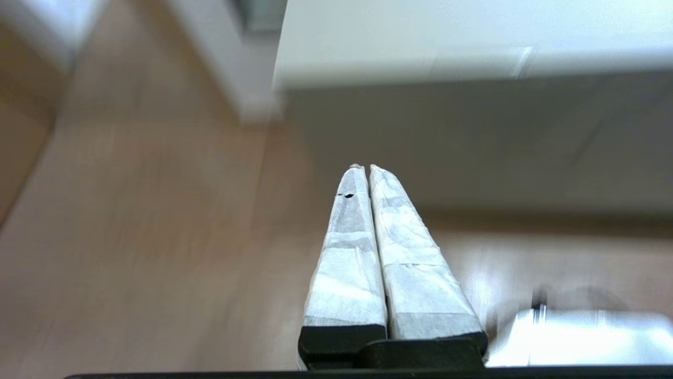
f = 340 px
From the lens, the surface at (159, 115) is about 142.0 cm away.
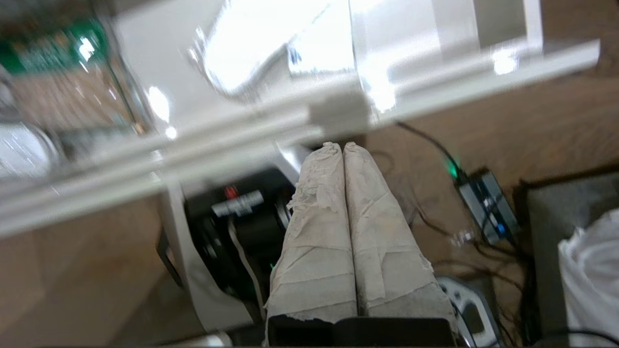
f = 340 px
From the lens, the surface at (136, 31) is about 52.7 cm away.
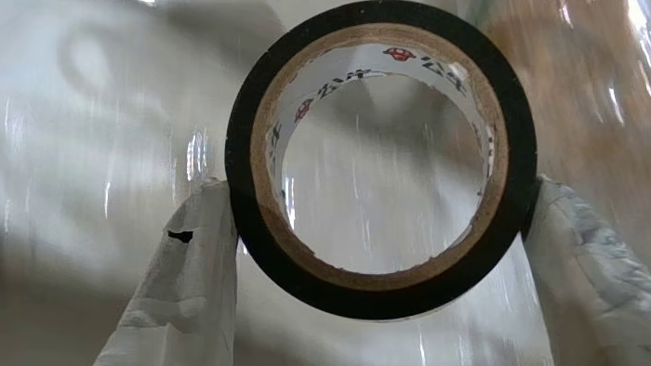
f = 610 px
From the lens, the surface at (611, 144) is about 20.8 cm away.
